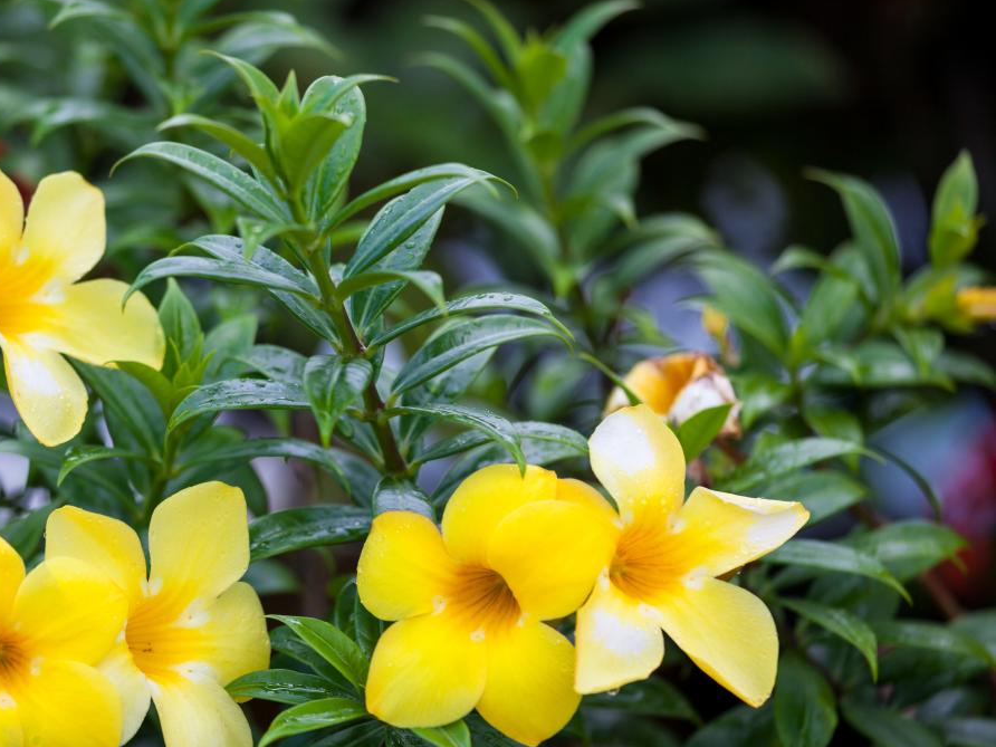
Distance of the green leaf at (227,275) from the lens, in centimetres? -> About 39.5 cm from the camera.
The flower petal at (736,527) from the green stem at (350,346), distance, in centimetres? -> That's roughly 9.7 cm.
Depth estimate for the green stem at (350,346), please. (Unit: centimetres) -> The depth is 41.0 cm.
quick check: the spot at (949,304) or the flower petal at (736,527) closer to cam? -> The flower petal at (736,527) is nearer the lens.
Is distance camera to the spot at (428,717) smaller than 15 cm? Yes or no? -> No
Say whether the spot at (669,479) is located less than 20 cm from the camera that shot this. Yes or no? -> No
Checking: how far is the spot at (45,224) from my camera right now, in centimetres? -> Maybe 43.6 cm.
